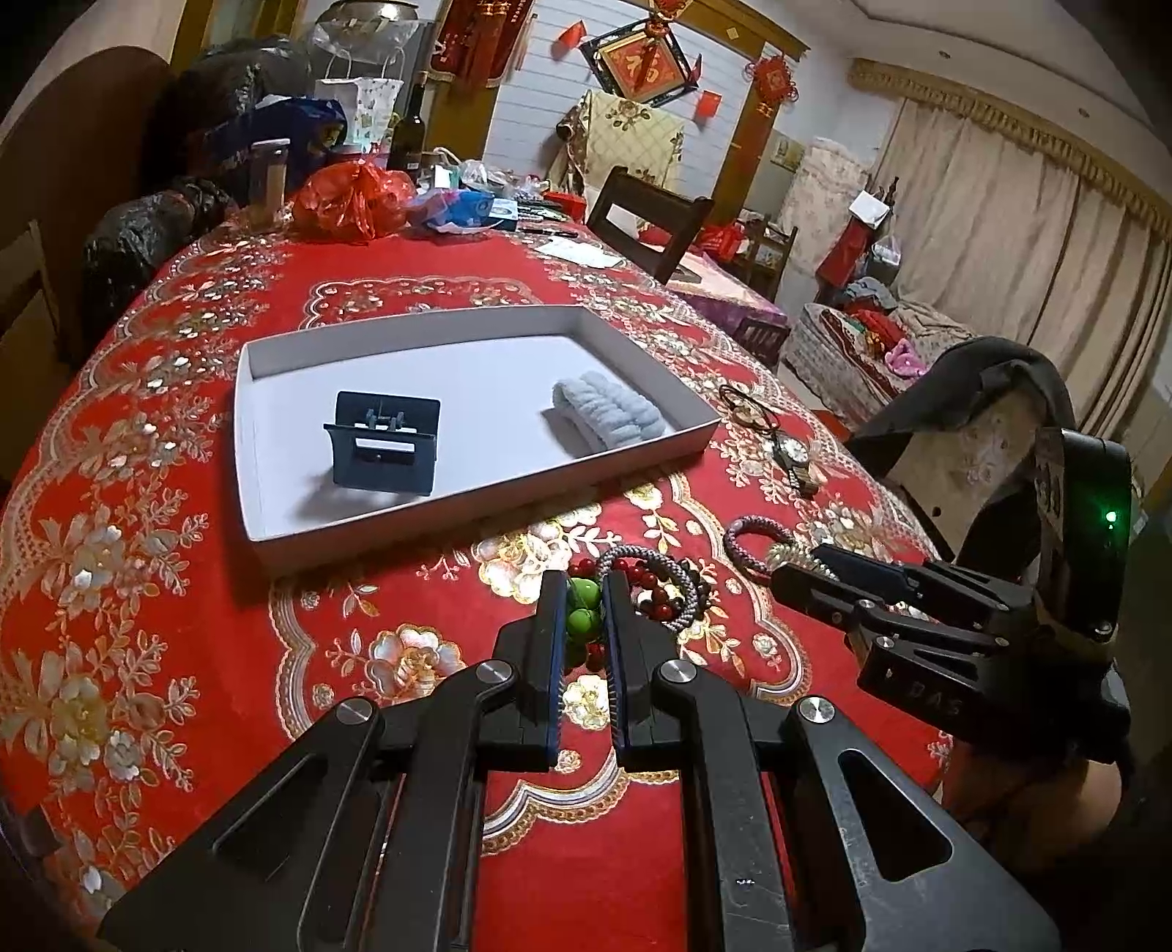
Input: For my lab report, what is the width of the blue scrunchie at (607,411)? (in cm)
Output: roughly 5.2 cm
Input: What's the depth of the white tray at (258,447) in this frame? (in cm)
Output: roughly 24.9 cm
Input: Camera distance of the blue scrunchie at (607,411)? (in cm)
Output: roughly 31.2 cm
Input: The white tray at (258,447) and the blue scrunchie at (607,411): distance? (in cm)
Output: roughly 24.5 cm
